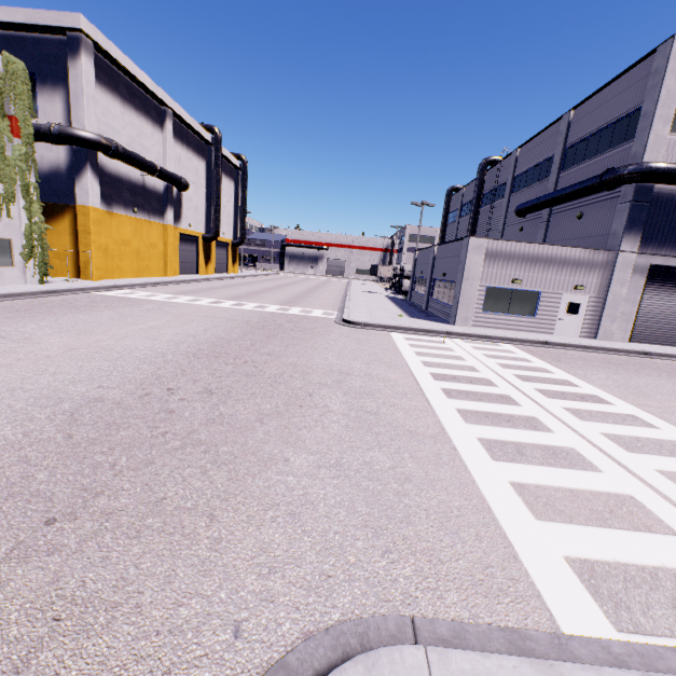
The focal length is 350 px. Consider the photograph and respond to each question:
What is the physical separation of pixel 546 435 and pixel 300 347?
7.81 meters

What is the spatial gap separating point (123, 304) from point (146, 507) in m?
16.4

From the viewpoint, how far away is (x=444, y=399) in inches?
334

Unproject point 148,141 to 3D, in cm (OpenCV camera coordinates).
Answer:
(-1615, -1669, 2952)

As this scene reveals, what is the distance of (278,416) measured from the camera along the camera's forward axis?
21.9 feet

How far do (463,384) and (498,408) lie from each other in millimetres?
1646

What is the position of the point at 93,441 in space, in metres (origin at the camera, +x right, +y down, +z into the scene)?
(-3.72, 1.57, 5.23)

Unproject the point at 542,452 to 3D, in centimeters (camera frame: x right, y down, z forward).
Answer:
(374, 209, 628)

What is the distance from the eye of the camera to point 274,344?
12330mm

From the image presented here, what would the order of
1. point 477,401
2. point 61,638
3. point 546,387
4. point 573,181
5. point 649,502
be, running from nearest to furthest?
point 61,638 < point 649,502 < point 477,401 < point 546,387 < point 573,181

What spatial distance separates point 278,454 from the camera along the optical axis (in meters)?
5.37

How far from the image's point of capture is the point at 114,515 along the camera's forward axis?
3.84 metres

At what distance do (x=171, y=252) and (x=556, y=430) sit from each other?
117ft

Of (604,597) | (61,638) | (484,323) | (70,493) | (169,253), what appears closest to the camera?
(61,638)

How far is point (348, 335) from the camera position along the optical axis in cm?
1520

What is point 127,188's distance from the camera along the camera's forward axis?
2750 cm

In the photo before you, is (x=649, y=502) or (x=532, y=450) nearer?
(x=649, y=502)

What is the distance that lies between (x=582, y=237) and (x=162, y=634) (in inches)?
1064

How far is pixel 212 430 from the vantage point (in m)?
5.90

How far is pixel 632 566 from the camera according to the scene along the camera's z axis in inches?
151

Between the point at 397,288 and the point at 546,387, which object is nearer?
the point at 546,387

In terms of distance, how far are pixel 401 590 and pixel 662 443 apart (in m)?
7.29

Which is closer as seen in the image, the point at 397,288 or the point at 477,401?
the point at 477,401
